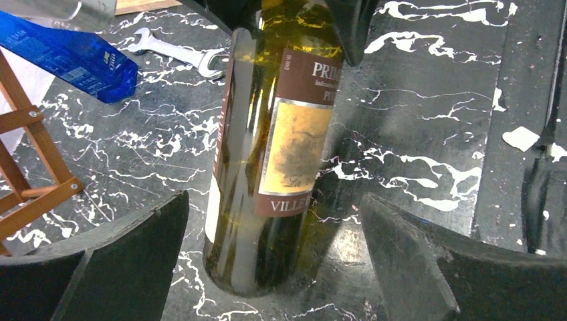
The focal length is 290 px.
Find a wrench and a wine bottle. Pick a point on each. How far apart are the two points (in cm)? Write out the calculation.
Wrench: at (199, 59), depth ≈ 39.2 cm
Wine bottle: at (286, 51), depth ≈ 15.6 cm
Gap across the image ≈ 13.8 cm
Depth gap = 39.2 − 15.6 = 23.6 cm
Total distance = √(gap across the image² + depth gap²) = √(13.8² + 23.6²) = 27.3 cm
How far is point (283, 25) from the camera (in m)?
0.155
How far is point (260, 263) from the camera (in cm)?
19.4
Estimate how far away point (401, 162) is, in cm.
24.5
